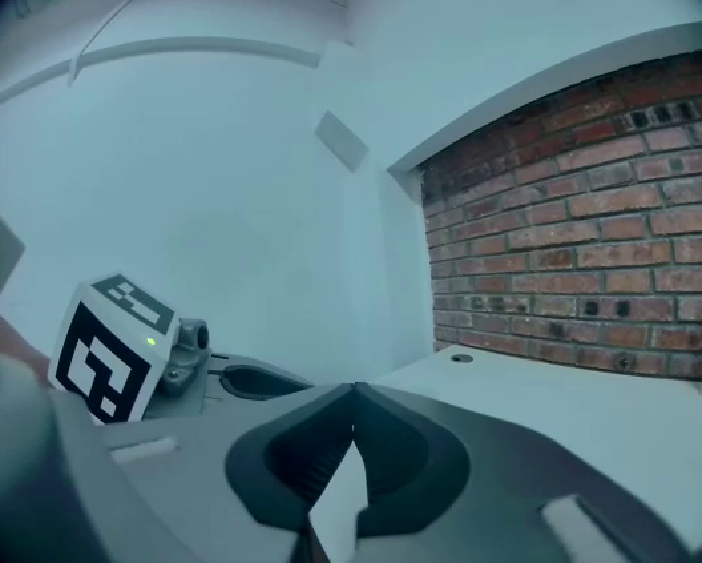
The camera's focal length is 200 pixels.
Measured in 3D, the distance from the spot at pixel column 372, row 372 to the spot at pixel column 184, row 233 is 82cm.
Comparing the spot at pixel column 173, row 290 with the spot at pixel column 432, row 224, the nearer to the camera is the spot at pixel column 173, row 290.
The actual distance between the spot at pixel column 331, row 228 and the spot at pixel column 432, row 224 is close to 37cm.
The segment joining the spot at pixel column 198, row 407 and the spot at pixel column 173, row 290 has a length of 61cm.
